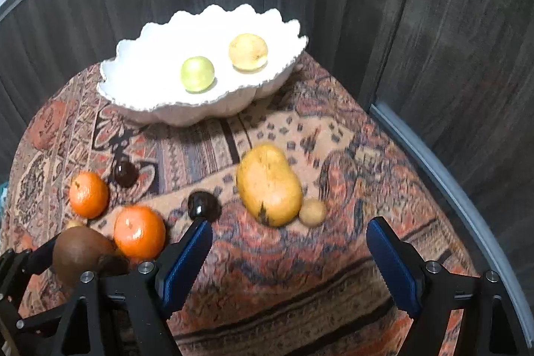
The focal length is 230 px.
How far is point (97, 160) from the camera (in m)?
0.209
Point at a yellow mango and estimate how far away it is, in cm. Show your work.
Location: (268, 185)
Edges: (242, 201), (294, 172)
Span in the image = sqrt((294 - 242)**2 + (201 - 172)**2) = 60 px
Real span ~ 4.6 cm
Distance from the camera = focal length * real span / span in the image = 230 * 4.6 / 60 = 17.6 cm
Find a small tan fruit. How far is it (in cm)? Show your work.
Location: (312, 211)
Edges: (307, 226), (318, 199)
Span in the image = sqrt((318 - 307)**2 + (226 - 199)**2) = 29 px
Real span ~ 2.3 cm
Distance from the camera = focal length * real span / span in the image = 230 * 2.3 / 29 = 18.2 cm
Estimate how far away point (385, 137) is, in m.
0.251
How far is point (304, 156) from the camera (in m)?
0.228
